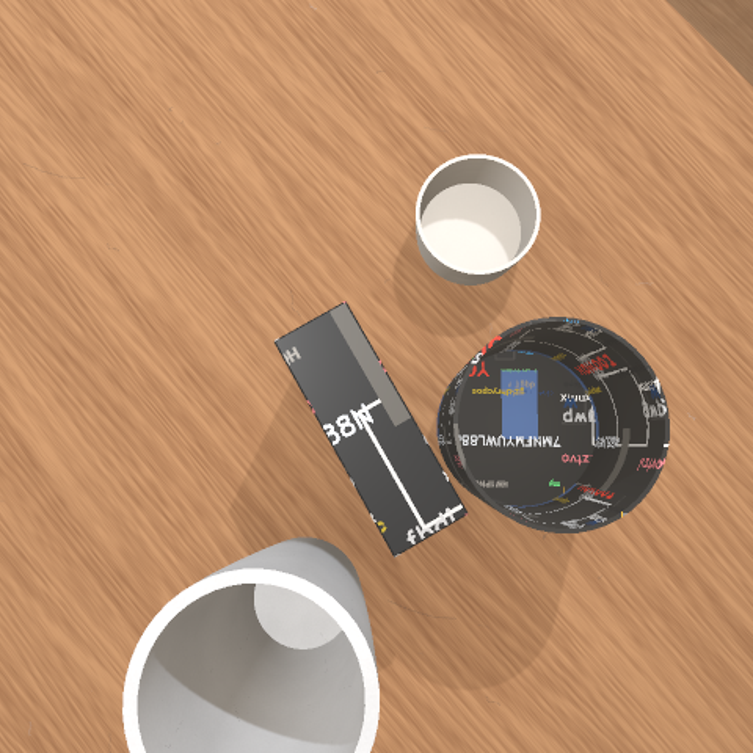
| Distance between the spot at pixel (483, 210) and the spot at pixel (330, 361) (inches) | 5.2 |
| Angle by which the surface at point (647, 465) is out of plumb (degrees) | 0 |
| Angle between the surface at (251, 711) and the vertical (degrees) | 5 |
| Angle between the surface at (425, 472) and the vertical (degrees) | 90 |
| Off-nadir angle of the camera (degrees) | 6 |
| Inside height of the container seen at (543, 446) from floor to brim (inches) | 2.7 |
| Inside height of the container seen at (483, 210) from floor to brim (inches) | 0.9 |
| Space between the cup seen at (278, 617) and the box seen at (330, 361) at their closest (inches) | 0.7 |
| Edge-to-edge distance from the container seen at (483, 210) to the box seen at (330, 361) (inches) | 2.0 |
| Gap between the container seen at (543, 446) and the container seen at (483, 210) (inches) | 1.3 |
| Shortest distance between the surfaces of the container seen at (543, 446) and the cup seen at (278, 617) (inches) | 2.2 |
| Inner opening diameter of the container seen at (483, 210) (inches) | 2.2 |
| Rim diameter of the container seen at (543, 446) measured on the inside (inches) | 3.0 |
